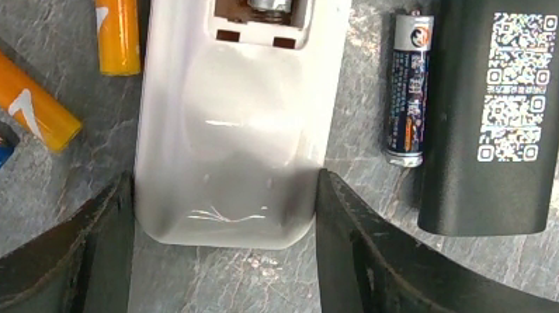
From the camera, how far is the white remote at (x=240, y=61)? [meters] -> 0.131 meters
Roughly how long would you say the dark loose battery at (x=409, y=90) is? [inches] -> 1.6 inches
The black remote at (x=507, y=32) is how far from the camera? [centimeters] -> 14.4 centimeters
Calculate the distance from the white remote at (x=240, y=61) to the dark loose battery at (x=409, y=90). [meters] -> 0.050 meters
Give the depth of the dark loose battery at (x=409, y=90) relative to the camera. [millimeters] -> 150 millimeters
